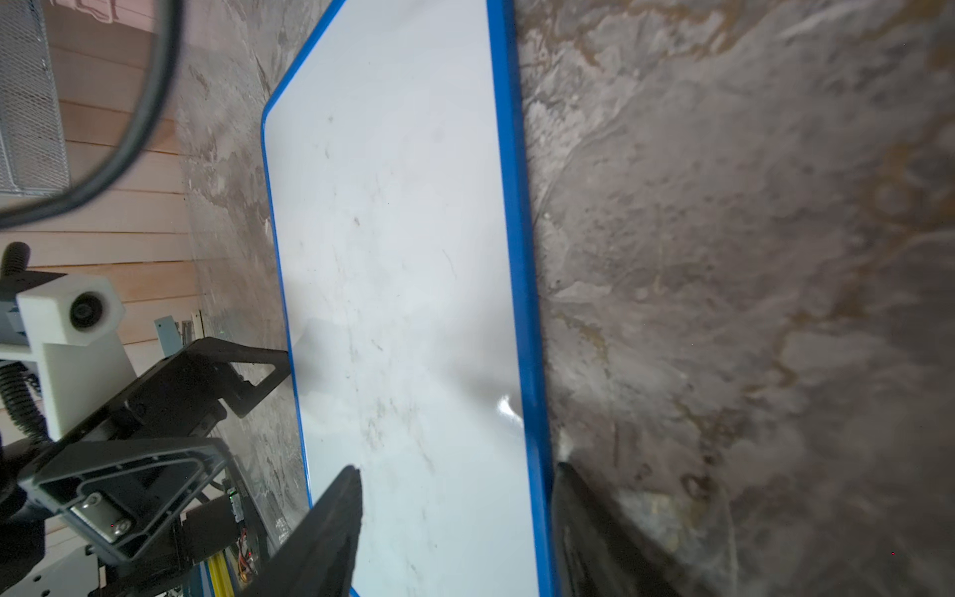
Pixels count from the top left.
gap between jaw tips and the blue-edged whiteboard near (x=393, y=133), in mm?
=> 119
